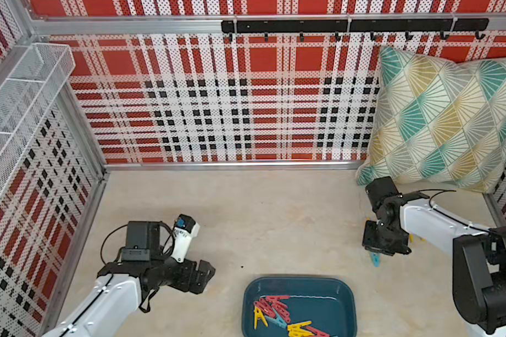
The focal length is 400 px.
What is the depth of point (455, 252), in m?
0.587
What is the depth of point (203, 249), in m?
1.054
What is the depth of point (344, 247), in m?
1.059
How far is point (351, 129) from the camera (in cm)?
121.1
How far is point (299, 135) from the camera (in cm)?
123.6
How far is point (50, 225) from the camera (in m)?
1.023
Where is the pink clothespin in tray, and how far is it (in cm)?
(271, 305), 93.4 cm
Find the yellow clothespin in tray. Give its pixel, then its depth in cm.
(297, 331), 89.7 cm
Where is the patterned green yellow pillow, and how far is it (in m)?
(442, 123), 0.964 m
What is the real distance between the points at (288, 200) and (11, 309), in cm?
71.2
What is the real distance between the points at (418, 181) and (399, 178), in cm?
6.5
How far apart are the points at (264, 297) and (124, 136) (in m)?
0.658
